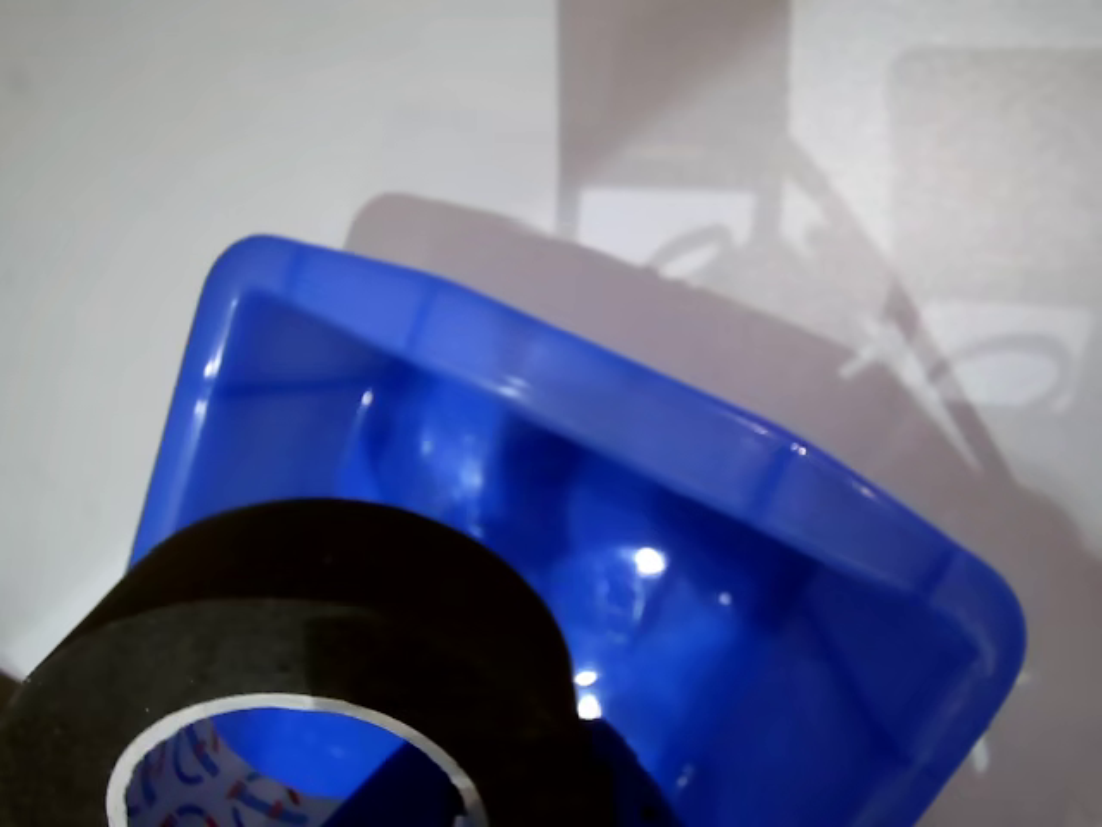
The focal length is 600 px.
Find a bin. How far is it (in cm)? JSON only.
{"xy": [689, 447], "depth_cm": 7.8}
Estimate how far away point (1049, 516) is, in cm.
11.7
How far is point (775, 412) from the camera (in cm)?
12.6
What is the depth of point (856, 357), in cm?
12.0
